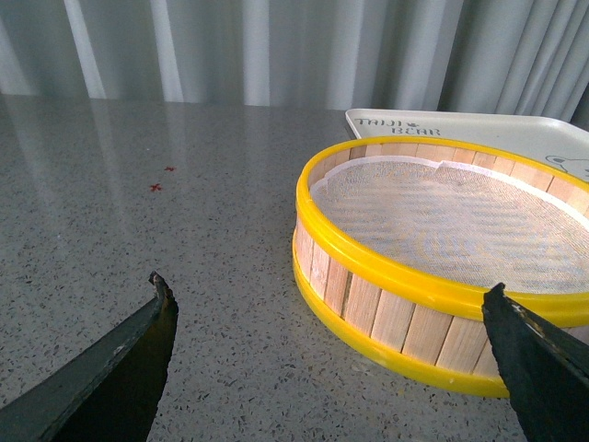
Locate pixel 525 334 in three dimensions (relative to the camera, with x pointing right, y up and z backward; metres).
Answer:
(0.053, -0.025, -0.084)

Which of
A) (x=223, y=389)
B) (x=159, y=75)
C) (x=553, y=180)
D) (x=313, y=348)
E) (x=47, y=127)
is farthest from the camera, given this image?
(x=159, y=75)

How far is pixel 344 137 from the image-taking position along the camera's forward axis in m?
0.56

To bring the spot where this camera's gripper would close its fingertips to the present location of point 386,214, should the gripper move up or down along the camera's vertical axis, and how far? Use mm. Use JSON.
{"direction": "up", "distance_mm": 32}

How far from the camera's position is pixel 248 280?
0.872ft

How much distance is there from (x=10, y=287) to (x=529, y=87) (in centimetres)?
80.7

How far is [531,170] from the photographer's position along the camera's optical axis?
0.31 metres

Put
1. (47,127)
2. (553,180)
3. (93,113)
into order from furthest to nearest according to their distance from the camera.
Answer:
(93,113) > (47,127) > (553,180)

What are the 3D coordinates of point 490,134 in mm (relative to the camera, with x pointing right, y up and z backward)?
(327, 153, -608)

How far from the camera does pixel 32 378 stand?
0.634ft

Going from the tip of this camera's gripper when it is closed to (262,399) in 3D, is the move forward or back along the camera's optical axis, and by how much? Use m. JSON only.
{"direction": "forward", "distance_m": 0.087}

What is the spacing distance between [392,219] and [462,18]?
534 mm

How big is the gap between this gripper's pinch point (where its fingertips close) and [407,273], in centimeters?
8.8

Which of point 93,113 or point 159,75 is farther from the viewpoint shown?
point 159,75

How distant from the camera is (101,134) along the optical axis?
1.687 ft

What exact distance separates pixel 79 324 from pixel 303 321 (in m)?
0.14

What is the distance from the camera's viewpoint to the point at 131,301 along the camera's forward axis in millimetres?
243

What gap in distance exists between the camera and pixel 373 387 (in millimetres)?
198

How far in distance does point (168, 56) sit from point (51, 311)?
53.2cm

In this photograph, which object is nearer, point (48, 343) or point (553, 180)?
point (48, 343)

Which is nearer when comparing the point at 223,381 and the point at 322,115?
the point at 223,381

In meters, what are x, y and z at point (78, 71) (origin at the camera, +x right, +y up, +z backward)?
(-0.390, 0.281, -0.658)

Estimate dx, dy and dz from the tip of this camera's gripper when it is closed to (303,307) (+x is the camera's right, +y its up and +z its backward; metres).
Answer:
(-0.003, -0.032, -0.144)

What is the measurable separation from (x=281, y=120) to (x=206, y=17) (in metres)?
0.22

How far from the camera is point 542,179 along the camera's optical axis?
1.003 ft

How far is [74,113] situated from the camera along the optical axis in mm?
596

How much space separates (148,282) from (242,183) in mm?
171
